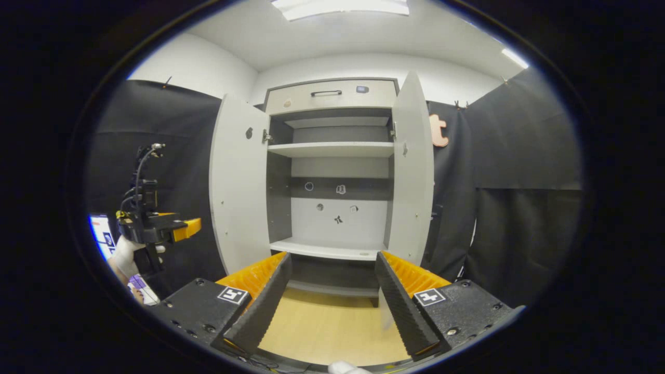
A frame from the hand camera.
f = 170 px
Estimate the real-world distance between the dark handle at [327, 92] and the spot at [292, 101]. No need to be exact. Roughly 14 centimeters.
Tell me which of the dark handle at [327, 92] and the spot at [327, 217] is more distant from the lens. The spot at [327, 217].
How far apart, point to point, are the spot at [359, 118] and the spot at [327, 217]? No need to be exact. Roughly 61 centimeters.
i need the depth for the spot at [421, 287]
No need to be exact. Roughly 8 centimeters.
Is the spot at [359, 118] nearer than 50 centimeters to the camera or not? (yes/no) No.
I'd like to know the distance between the spot at [233, 119] and the spot at [438, 285]. No need to be exact. Roughly 55 centimeters.
From where this photo was taken, how far away is the spot at [292, 101]? No need to be exact. Roughly 56 centimeters.
